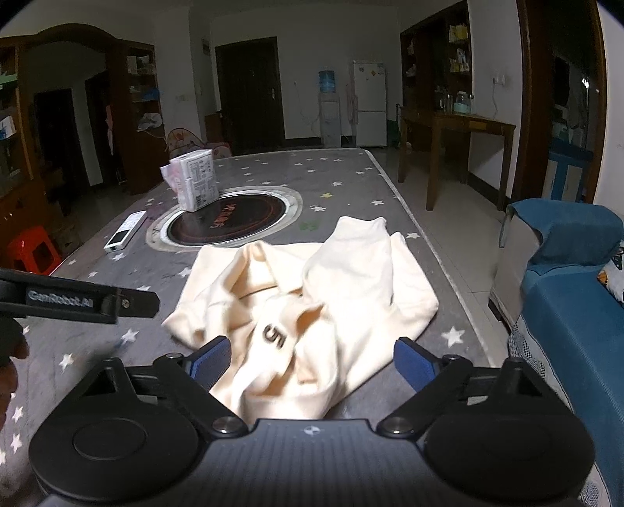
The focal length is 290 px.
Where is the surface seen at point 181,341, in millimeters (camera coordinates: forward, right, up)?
(264, -131, -71)

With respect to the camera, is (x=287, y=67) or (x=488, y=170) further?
(x=287, y=67)

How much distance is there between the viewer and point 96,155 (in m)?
3.364

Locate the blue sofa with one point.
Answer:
(566, 312)

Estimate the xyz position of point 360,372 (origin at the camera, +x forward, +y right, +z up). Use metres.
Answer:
(0.216, 0.038, -0.080)

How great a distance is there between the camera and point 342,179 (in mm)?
668

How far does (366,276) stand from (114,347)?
0.292m

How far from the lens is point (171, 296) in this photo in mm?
326

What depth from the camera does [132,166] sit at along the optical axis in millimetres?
3122

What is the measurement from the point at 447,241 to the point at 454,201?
78.2cm

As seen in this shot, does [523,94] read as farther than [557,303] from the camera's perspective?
Yes

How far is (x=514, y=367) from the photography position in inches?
2.74

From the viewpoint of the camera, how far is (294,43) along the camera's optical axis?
3.541m

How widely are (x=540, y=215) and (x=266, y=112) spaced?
4416 mm

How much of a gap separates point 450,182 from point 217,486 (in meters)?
3.252

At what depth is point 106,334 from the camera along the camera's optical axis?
0.270 m

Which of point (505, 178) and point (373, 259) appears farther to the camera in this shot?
point (505, 178)

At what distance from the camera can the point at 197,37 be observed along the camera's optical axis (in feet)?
9.846
